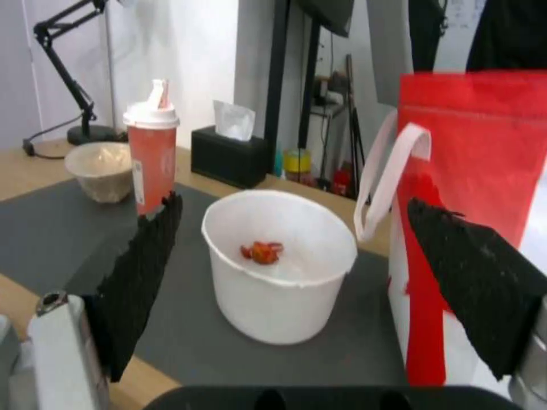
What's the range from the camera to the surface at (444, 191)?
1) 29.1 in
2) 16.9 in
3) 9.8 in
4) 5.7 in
3
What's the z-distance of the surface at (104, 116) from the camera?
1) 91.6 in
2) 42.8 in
2
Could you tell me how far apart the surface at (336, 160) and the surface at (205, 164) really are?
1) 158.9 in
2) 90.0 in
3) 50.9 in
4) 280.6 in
2
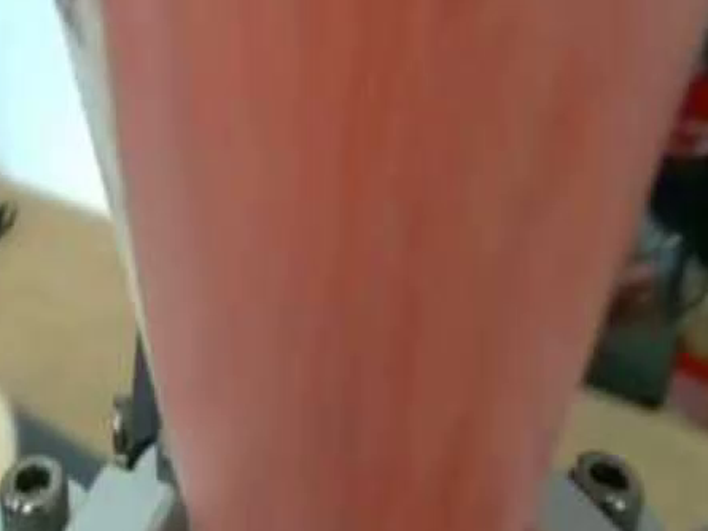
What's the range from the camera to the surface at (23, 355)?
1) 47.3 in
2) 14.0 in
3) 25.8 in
3
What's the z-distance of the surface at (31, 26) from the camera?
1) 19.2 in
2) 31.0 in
2
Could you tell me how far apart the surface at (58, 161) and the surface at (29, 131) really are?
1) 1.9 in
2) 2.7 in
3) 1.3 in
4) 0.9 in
1
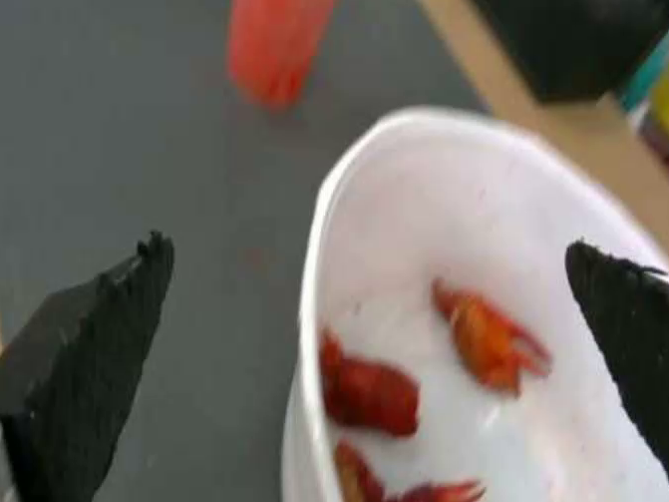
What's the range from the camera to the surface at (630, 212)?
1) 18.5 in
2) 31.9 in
1
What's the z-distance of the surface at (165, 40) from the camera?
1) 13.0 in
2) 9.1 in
1
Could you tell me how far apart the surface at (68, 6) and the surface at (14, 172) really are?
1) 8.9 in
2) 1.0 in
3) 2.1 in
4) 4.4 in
4
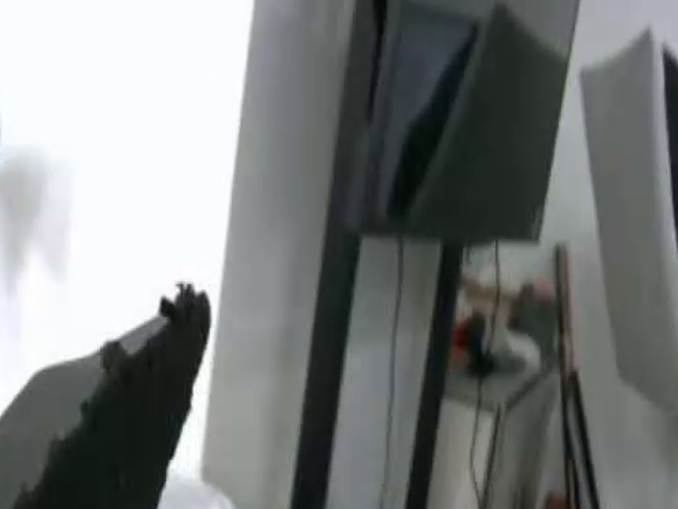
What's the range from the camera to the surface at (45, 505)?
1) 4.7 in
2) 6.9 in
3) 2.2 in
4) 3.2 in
4
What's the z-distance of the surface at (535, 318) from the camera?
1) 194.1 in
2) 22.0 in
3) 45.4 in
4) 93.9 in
4
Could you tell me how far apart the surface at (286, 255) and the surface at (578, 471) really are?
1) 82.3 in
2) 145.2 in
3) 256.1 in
1
